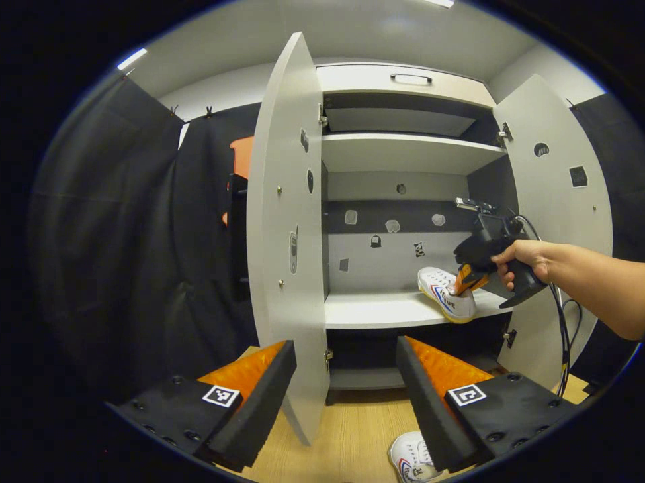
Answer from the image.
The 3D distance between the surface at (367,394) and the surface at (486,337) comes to 384 mm.
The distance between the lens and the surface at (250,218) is 154 mm.
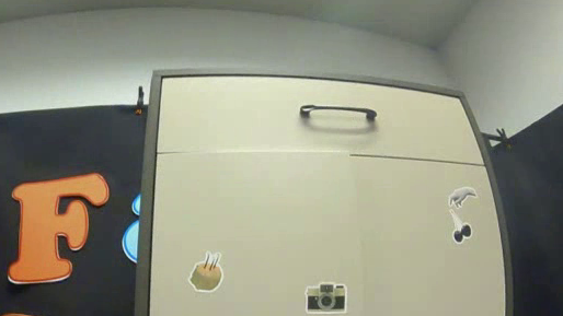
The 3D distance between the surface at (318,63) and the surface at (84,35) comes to 1474 mm.
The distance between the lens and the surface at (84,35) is 1825 mm.
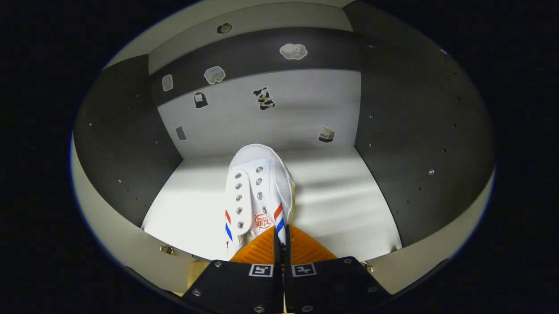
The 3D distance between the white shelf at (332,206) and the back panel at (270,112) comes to 233 mm.
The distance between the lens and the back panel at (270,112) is 282 mm.
